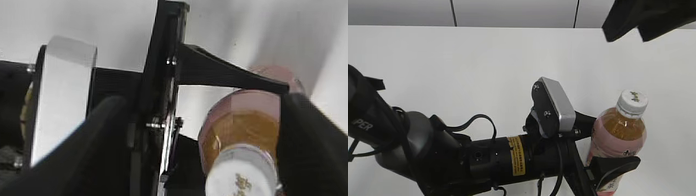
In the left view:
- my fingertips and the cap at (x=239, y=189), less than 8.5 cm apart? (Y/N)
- Y.
